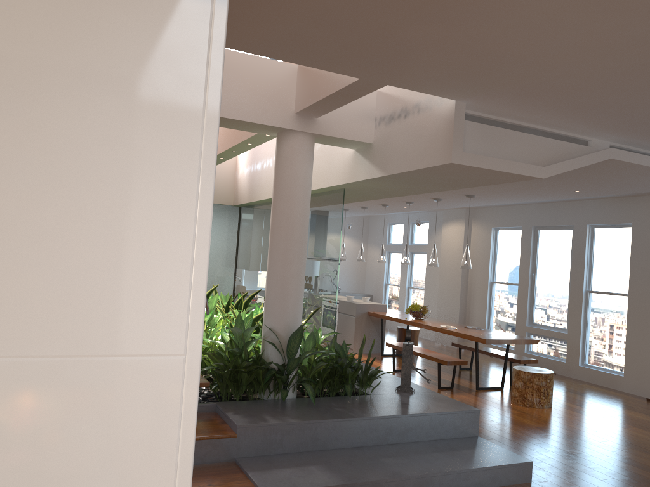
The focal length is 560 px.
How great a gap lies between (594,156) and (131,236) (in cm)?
438

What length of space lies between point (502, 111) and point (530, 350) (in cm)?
633

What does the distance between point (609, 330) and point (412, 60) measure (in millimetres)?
6480

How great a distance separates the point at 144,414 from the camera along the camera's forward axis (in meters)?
1.05

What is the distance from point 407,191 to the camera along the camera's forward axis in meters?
5.65

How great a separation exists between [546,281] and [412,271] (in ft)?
12.7

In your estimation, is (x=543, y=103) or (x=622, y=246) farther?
(x=622, y=246)

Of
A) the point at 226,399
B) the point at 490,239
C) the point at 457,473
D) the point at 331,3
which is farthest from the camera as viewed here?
the point at 490,239

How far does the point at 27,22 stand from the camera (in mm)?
966

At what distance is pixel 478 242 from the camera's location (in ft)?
35.0

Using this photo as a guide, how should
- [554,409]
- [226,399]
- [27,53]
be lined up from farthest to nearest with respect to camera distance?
[554,409]
[226,399]
[27,53]

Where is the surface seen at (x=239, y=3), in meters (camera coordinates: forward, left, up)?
(2.65, 0.40, 1.13)

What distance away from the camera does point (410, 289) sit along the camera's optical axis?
12.7m

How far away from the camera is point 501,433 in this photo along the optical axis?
5.34 m

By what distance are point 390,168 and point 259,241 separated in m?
3.67

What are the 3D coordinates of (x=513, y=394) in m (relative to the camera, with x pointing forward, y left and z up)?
(6.64, -2.22, -1.79)

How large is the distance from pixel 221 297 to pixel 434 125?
460cm

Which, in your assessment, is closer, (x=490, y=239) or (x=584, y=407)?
(x=584, y=407)

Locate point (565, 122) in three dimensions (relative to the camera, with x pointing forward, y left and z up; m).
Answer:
(4.31, -1.84, 0.93)

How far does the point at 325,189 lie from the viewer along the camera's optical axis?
592 cm

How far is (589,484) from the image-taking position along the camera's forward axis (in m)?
4.18

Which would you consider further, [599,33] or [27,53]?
[599,33]

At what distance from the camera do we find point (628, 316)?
778 cm
